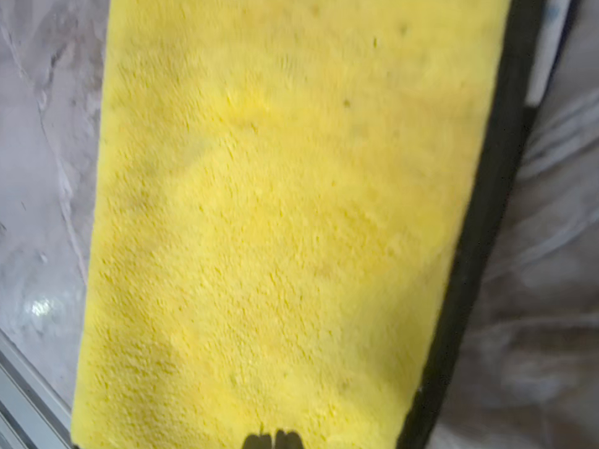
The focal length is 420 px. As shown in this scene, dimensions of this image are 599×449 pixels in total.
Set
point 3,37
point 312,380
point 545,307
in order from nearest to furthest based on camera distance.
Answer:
point 545,307
point 312,380
point 3,37

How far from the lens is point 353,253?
0.405 feet

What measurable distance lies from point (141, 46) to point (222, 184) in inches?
2.17

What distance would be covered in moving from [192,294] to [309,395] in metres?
0.052

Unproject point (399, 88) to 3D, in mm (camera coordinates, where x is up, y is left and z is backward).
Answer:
(34, -27, -114)

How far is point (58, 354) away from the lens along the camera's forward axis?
0.218 metres

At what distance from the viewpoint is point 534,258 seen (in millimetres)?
112

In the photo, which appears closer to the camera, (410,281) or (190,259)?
(410,281)

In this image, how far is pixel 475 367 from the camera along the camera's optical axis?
0.120m

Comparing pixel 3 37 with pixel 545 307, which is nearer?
pixel 545 307

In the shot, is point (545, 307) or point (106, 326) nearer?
point (545, 307)

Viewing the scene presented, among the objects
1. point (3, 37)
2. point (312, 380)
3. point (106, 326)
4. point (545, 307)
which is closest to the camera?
point (545, 307)

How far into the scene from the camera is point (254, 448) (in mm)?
86

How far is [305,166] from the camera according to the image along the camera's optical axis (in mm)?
126

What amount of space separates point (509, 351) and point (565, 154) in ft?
0.163

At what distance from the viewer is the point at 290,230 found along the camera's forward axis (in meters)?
0.130

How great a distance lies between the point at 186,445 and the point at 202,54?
128 mm

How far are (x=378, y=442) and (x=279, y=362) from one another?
36 mm

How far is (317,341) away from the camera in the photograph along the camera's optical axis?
0.130m

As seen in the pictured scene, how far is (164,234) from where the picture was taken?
0.495 ft

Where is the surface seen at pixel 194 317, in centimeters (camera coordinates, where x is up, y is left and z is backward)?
(-3.1, 3.8, -14.8)

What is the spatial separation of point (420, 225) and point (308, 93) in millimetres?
48

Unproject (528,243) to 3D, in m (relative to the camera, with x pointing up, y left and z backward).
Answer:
(-0.005, -0.059, -0.112)
